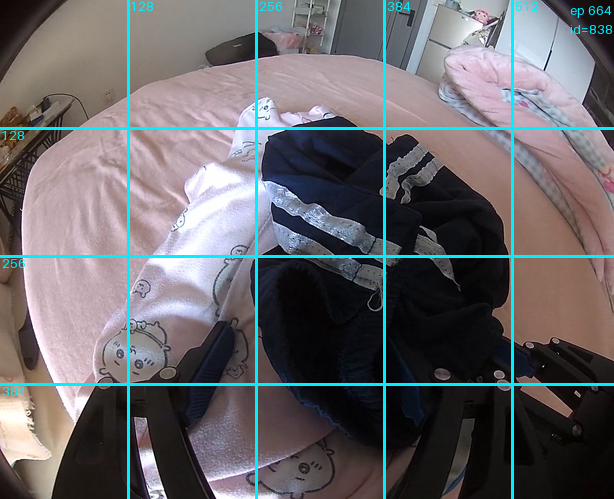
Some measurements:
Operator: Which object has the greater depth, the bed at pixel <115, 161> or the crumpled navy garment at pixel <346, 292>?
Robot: the bed
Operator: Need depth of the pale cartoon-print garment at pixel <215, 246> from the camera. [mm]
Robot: 121 mm
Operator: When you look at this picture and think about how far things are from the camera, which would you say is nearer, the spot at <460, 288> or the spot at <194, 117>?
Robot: the spot at <460, 288>
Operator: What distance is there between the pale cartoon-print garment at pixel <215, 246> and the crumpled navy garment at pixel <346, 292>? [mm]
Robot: 72 mm
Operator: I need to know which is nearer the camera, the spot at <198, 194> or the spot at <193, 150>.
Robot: the spot at <198, 194>
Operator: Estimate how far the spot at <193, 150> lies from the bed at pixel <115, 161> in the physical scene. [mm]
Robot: 96 mm
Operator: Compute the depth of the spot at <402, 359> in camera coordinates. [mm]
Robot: 88 mm
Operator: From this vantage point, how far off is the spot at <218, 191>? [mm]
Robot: 130 mm
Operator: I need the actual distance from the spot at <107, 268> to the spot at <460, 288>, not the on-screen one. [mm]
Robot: 228 mm
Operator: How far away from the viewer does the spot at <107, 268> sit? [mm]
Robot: 124 mm
